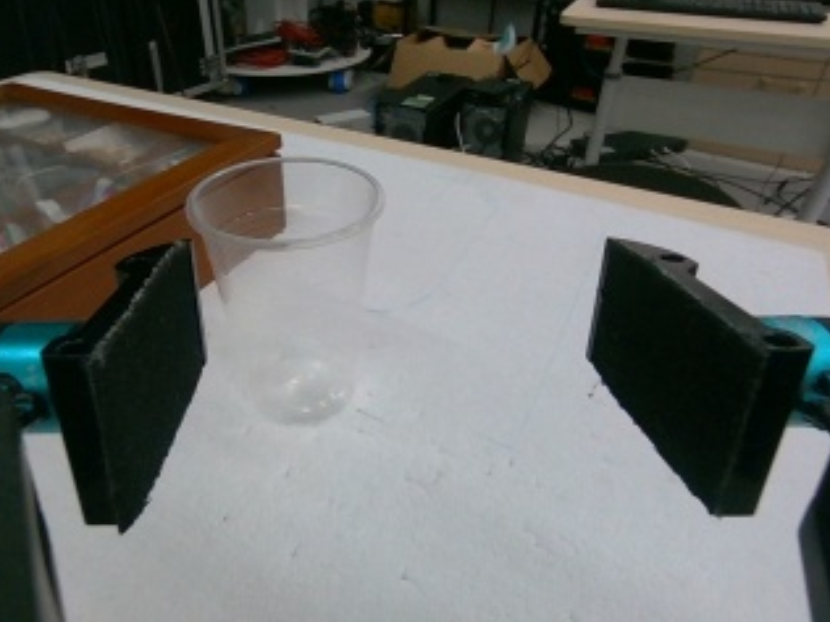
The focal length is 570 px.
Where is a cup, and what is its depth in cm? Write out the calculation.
Location: (279, 211)
Edge pixels: (284, 158), (284, 421)
Span in pixels = 421 − 158 = 263 px
Physical span ≈ 10.8 cm
Distance = focal length × physical span / span in pixels = 570 × 10.8 / 263 = 23.4 cm
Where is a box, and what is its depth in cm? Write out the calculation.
Location: (439, 51)
Edge pixels: (395, 57), (542, 57)
Span in pixels = 542 − 395 = 147 px
Physical span ≈ 65.7 cm
Distance = focal length × physical span / span in pixels = 570 × 65.7 / 147 = 254.8 cm
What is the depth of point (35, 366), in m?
0.081
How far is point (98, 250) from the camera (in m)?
0.250
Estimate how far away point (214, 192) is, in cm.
21.5
